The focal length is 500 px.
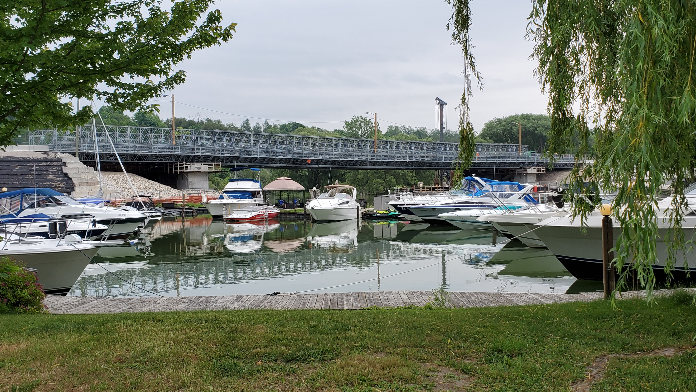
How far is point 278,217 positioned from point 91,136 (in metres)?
32.7

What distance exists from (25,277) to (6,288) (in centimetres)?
44

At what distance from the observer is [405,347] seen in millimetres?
5449

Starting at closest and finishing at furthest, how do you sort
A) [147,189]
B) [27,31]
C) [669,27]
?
1. [669,27]
2. [27,31]
3. [147,189]

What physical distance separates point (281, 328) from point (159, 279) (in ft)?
36.5

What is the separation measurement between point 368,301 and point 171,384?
193 inches

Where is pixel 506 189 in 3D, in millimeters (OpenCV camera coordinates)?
(10647, -447, 33531)

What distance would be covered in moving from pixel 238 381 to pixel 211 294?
30.5 feet

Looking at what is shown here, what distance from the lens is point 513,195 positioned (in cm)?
3173

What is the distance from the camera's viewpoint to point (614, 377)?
447 cm

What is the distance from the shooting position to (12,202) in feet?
76.0

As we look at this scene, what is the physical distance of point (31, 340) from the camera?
18.6ft

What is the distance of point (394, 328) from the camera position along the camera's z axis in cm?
625

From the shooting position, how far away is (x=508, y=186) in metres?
33.6

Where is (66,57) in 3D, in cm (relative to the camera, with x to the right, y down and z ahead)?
(-345, -170, 612)

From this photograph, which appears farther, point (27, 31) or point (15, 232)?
point (15, 232)

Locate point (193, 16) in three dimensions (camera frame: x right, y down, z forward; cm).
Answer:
(-220, -255, 708)

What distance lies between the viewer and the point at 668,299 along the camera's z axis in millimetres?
7781

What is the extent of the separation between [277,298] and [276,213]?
34.1m

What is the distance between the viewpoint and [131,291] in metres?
14.0

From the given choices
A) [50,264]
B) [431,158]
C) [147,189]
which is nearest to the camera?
[50,264]

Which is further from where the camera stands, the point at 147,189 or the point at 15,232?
the point at 147,189

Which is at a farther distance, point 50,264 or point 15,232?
point 15,232
